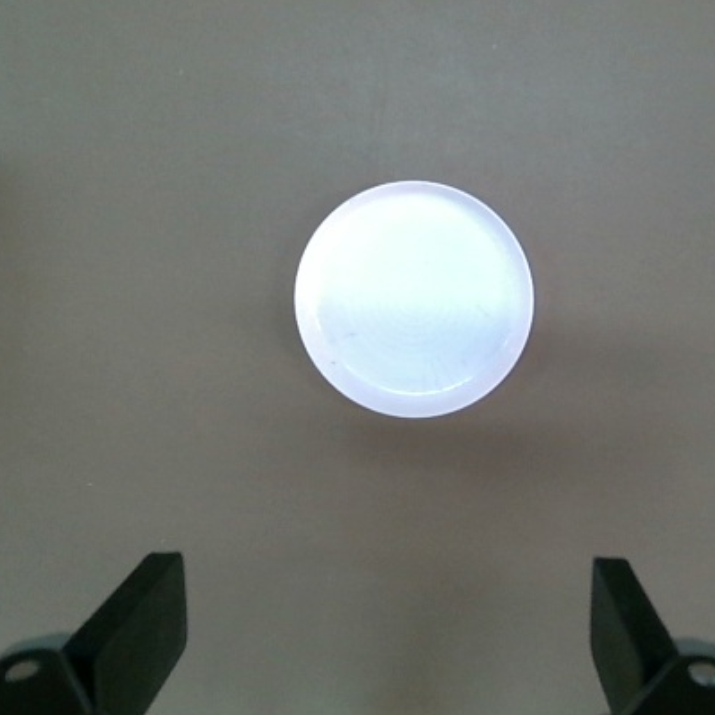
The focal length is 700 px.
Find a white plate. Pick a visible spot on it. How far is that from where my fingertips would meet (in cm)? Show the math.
Where the fingertips would meet: at (394, 574), depth: about 16.4 cm
White plate: at (413, 278), depth: about 54.2 cm
Forward = object depth - fingertip depth = 54.2 - 16.4 = 37.8 cm
Right of the fingertips: about -1.0 cm
Down from the fingertips: about -9.3 cm
Distance = sqrt(forward^2 + right^2 + down^2) = sqrt(37.8^2 + (-1.0)^2 + (-9.3)^2) = 38.9 cm
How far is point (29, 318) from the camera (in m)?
0.564
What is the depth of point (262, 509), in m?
0.588
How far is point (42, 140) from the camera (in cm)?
53.9
